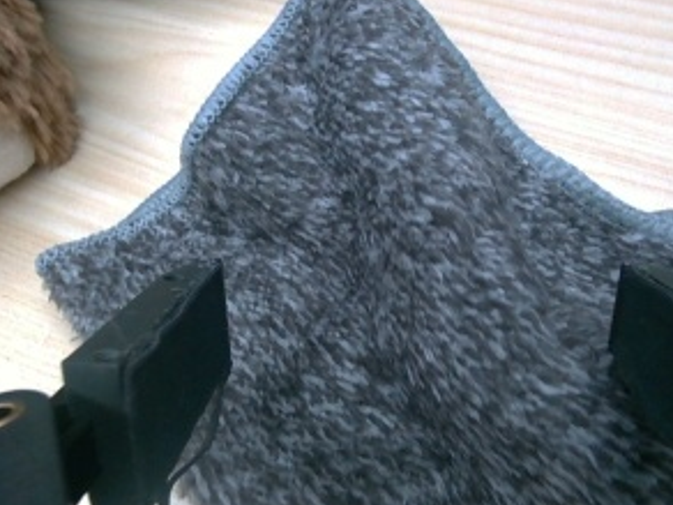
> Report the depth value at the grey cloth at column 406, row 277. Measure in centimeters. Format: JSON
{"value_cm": 10.1}
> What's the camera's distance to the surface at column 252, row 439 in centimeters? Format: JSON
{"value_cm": 9.6}
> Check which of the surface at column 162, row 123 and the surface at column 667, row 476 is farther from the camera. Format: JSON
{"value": "surface at column 162, row 123"}
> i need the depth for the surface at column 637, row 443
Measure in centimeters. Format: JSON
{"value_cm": 7.6}
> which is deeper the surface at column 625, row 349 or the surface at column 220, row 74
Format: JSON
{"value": "surface at column 220, row 74"}
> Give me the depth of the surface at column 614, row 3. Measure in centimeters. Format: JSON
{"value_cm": 17.4}
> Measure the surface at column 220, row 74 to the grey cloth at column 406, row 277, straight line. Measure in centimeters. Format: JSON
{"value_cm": 11.5}
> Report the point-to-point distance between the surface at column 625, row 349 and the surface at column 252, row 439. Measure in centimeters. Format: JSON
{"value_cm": 6.9}
